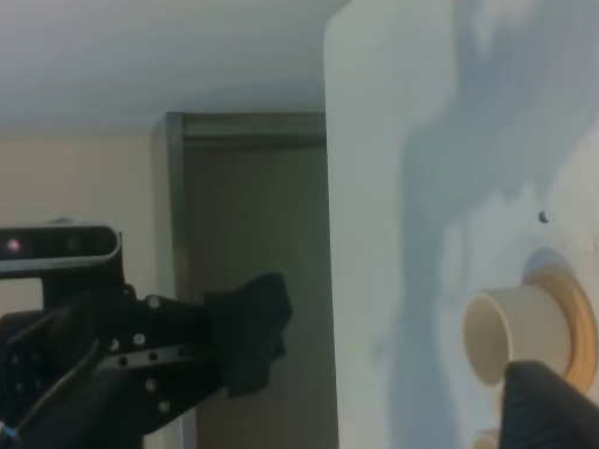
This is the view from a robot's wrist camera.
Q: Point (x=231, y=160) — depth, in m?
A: 1.077 meters
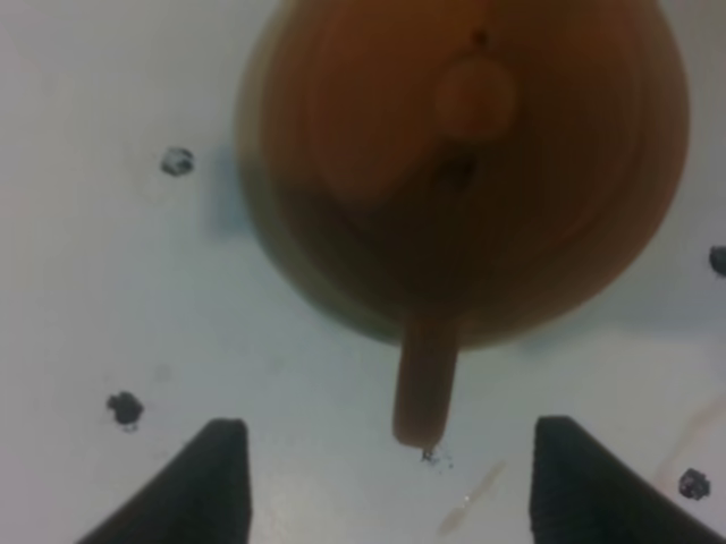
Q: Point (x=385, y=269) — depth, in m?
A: 0.130 meters
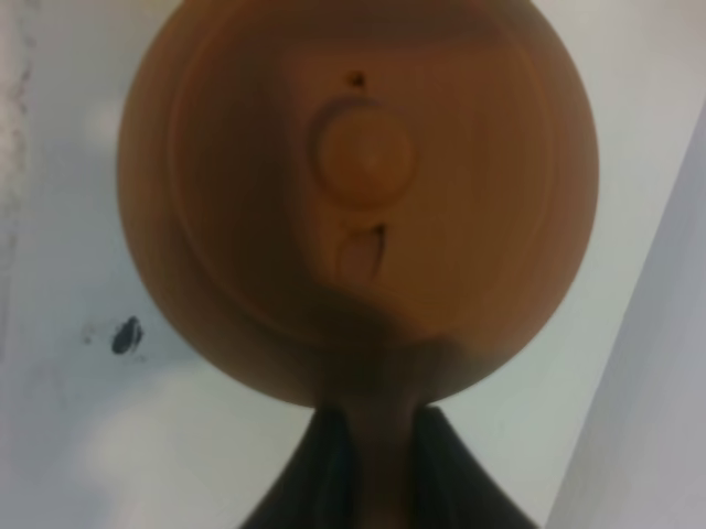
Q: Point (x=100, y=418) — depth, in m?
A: 0.207 meters
